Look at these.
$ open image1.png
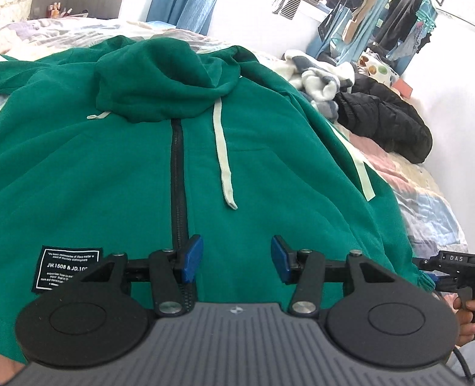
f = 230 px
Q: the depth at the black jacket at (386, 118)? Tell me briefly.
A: About 57.2 centimeters.
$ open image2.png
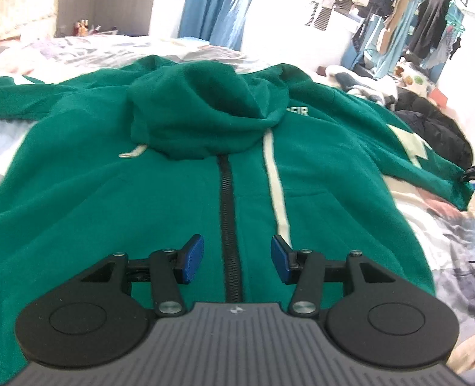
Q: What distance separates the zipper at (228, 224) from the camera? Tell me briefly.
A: 21.2 centimeters or so.
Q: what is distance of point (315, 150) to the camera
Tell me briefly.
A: It's about 29.8 centimeters away.
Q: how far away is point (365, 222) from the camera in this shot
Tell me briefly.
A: Approximately 22.8 centimeters.
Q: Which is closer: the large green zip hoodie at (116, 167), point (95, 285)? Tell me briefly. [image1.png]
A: The closer one is point (95, 285).
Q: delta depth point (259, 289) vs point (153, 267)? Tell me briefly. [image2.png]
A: 8.2 centimeters, approximately.
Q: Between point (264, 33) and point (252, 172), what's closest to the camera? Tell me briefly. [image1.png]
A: Point (252, 172), it seems.
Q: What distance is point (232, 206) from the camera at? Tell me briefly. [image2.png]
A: Close to 23.0 centimeters.
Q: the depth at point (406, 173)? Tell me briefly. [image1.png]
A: I'd estimate 55.0 centimeters.
